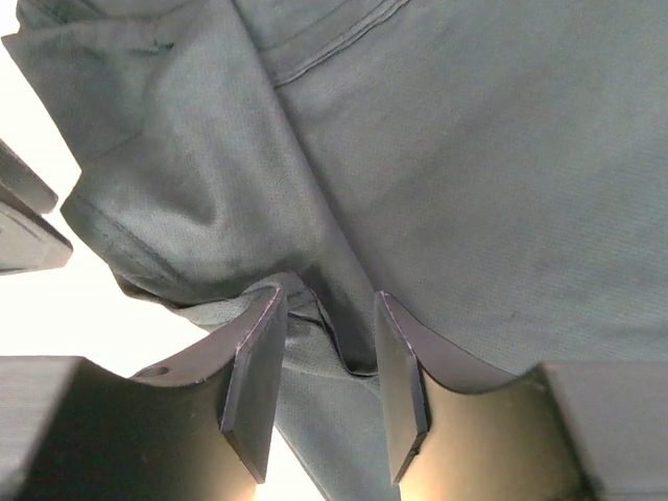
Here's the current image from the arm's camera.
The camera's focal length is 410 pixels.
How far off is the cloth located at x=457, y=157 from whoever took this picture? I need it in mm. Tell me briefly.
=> About 154 millimeters from the camera.
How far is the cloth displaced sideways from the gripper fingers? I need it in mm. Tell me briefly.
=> Around 49 millimeters right.
